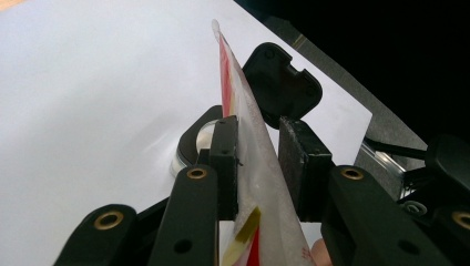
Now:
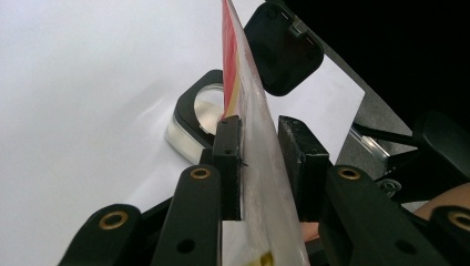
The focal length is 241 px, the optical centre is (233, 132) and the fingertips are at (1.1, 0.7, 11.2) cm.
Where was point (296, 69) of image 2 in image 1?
[298, 102]
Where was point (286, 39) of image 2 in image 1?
[285, 76]
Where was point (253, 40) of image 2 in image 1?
[253, 77]
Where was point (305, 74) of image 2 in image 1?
[305, 110]
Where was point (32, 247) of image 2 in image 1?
out of view
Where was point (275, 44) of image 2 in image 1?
[275, 81]
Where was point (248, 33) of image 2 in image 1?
[248, 71]
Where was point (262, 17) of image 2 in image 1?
[260, 56]
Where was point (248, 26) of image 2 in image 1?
[248, 64]
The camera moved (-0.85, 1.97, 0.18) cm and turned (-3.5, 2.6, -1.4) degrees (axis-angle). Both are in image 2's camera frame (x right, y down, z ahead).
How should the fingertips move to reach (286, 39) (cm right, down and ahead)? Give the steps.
In image 1: (285, 76)
Lens distortion: small
Without the rotation = (285, 76) rotated by (3.5, -2.6, 1.4) degrees = (276, 62)
Disparity in y = 62 - 39 = 23 px
Pixels from centre = 62 - 132 = -70 px
Depth = (focal length * move down - pixels from centre * move ahead) / disparity = (241 * 1.97 - (-70) * 0.18) / 23 = (474.77 - (-12.6)) / 23 = 487.37 / 23 = 21.2 cm
Right of the camera = (x - centre x) * depth / focal length = (286 - 233) * 21.2 / 241 = 4.7 cm
Down from the camera = (y - centre y) * depth / focal length = (39 - 132) * 21.2 / 241 = -8.2 cm
Offset = (right, down, depth) - fingertips = (4.7, -8.2, 21.2) - (1.1, 0.7, 11.2) = (3.6, -8.9, 10.0) cm
Between the fingers? no
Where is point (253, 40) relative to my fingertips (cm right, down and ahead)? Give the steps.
In image 1: (253, 77)
Lens distortion: small
Without the rotation = (253, 77) rotated by (3.5, -2.6, 1.4) degrees = (244, 62)
Disparity in y = 62 - 40 = 22 px
Pixels from centre = 62 - 132 = -70 px
Depth = (focal length * move down - pixels from centre * move ahead) / disparity = (241 * 1.97 - (-70) * 0.18) / 22 = (474.77 - (-12.6)) / 22 = 487.37 / 22 = 22.2 cm
Right of the camera = (x - centre x) * depth / focal length = (253 - 233) * 22.2 / 241 = 1.8 cm
Down from the camera = (y - centre y) * depth / focal length = (40 - 132) * 22.2 / 241 = -8.5 cm
Offset = (right, down, depth) - fingertips = (1.8, -8.5, 22.2) - (1.1, 0.7, 11.2) = (0.7, -9.2, 11.0) cm
Between the fingers? no
